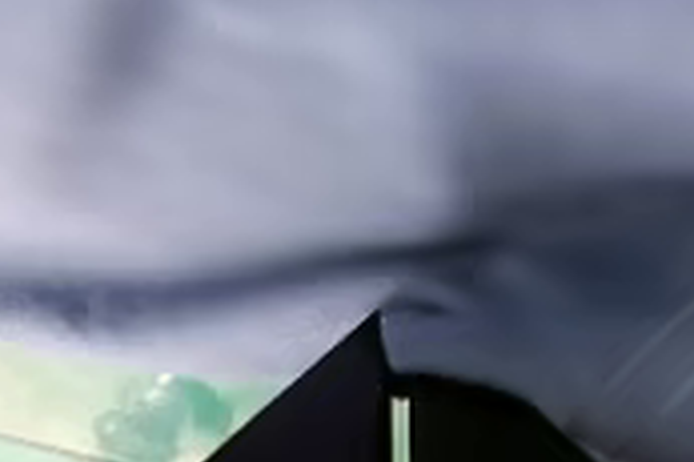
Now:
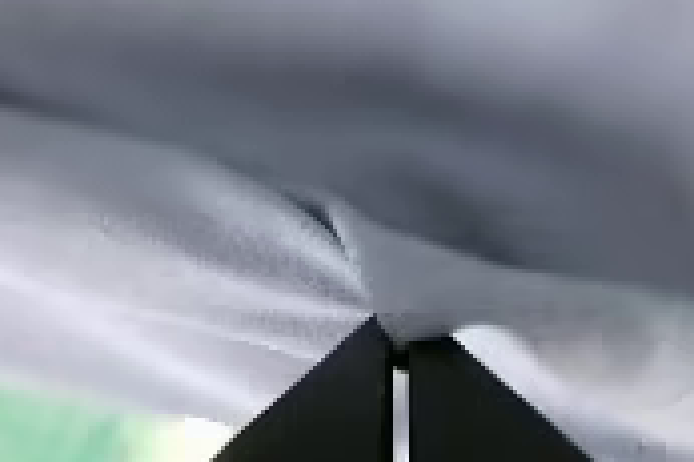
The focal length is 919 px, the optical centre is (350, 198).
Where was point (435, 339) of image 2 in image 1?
on the gripper
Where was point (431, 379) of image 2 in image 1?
on the gripper
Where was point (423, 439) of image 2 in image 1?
on the gripper
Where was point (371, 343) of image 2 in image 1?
on the gripper
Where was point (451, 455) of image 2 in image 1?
on the gripper
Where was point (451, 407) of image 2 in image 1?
on the gripper
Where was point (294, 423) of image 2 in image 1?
on the gripper
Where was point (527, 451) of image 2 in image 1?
on the gripper
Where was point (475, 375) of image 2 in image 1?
on the gripper
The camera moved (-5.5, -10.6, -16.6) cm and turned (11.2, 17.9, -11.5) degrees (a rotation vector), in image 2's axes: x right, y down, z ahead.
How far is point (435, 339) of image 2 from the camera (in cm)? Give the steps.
Match in image 1: it moves with the camera, so can't triangulate
Depth ≈ 15.4 cm
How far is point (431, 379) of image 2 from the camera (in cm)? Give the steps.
Match in image 1: it moves with the camera, so can't triangulate
Depth ≈ 13.9 cm
